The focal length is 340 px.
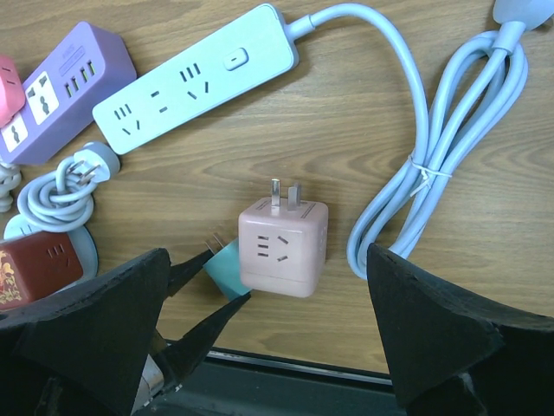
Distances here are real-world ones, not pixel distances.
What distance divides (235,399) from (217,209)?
0.208 m

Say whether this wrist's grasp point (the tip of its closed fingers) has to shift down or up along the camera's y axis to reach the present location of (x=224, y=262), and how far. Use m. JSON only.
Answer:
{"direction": "down", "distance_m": 0.024}

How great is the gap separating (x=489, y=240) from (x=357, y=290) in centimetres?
10.6

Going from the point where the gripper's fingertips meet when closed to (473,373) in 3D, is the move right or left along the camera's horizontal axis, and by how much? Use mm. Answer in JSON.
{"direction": "right", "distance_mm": 44}

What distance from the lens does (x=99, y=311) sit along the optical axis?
0.304 feet

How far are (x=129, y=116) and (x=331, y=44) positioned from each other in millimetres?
165

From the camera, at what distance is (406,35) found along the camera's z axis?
0.744ft

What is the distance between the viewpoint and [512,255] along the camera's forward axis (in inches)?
9.60

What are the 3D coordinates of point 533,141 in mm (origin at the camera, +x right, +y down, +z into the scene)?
(167, -45, 221)

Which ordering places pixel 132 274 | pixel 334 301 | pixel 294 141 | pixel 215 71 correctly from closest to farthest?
pixel 132 274 < pixel 215 71 < pixel 294 141 < pixel 334 301

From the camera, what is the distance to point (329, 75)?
24.8 cm

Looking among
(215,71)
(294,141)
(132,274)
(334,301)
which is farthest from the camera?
(334,301)

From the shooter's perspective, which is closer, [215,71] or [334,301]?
[215,71]

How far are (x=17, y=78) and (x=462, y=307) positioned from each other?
0.373 metres

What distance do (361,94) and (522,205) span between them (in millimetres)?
136

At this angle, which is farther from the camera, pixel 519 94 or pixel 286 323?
pixel 286 323

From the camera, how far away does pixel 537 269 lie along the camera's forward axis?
0.241 m

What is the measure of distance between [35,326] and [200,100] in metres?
0.210

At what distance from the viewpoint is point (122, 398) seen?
0.346 ft

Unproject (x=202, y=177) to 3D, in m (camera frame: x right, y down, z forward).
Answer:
(-0.067, -0.029, 0.302)

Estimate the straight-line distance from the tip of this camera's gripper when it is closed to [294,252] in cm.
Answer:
8.4

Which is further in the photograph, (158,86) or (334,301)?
(334,301)

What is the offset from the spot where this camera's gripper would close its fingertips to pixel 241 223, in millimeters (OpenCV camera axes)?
(-20, -10, 90)

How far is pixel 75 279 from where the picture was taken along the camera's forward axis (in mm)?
325

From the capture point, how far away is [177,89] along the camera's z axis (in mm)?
253

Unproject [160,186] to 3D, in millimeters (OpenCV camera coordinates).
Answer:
(-110, -22, 317)

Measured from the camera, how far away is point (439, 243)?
25.7 centimetres
